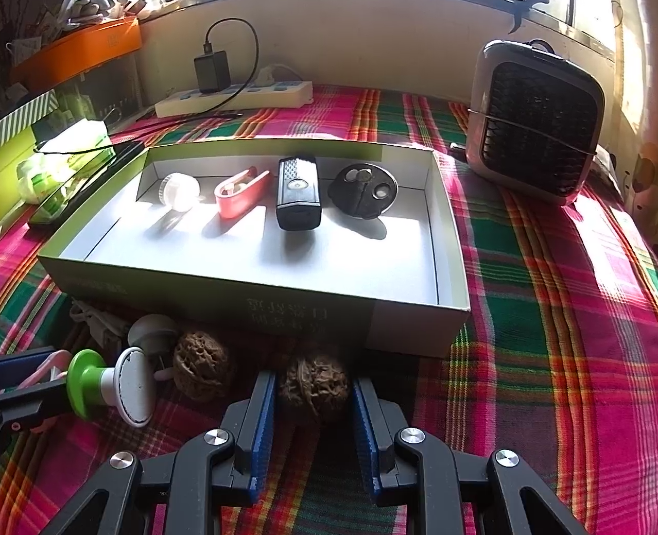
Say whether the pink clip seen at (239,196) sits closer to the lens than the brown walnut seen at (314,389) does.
no
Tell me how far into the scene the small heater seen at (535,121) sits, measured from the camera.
0.194 m
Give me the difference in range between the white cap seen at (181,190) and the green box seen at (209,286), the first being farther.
0.081 m
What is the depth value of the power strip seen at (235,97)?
0.400 m
